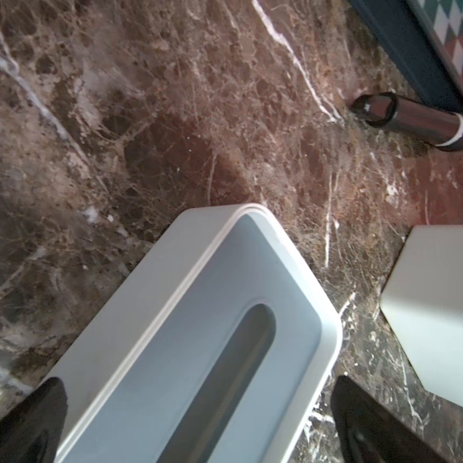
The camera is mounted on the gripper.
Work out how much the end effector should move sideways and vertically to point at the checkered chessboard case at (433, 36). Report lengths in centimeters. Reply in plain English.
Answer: The planar move that aligns the end effector with the checkered chessboard case is 24.3 cm right and 13.3 cm up.
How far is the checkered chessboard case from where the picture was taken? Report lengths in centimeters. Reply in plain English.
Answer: From the viewpoint of this photo, the checkered chessboard case is 27.7 cm away.
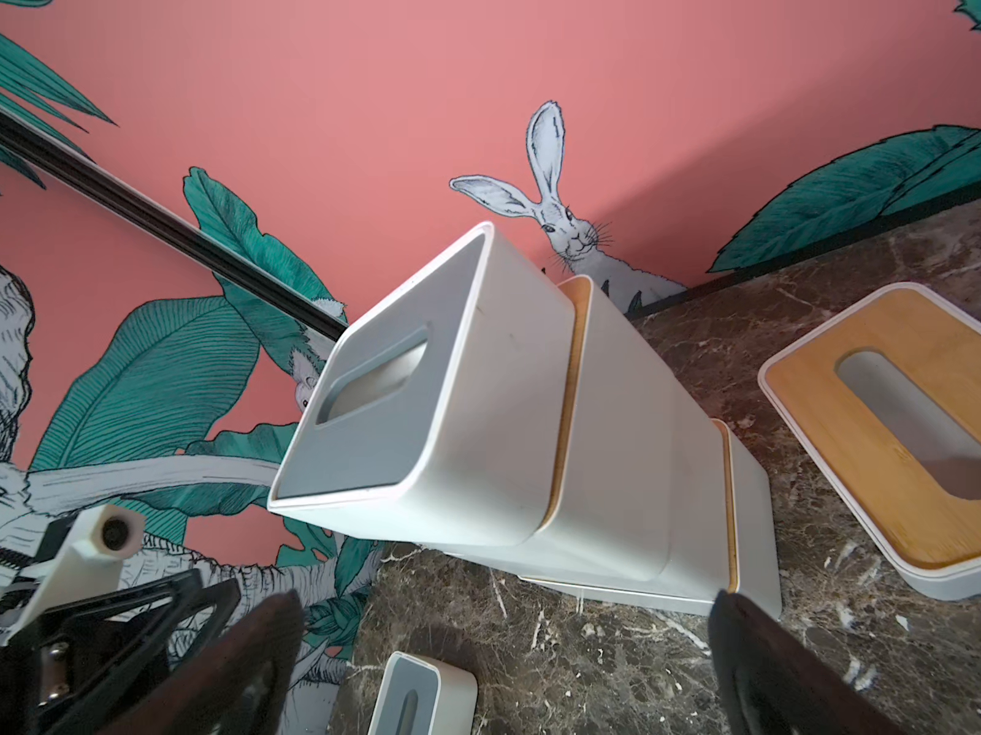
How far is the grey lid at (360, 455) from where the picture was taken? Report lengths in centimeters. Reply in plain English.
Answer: From the viewpoint of this photo, the grey lid at (360, 455) is 17.9 cm away.
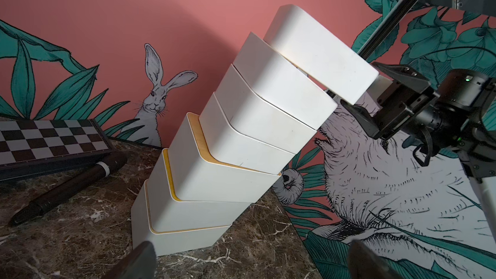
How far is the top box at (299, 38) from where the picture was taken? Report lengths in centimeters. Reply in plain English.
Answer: From the viewpoint of this photo, the top box at (299, 38) is 26.2 cm away.
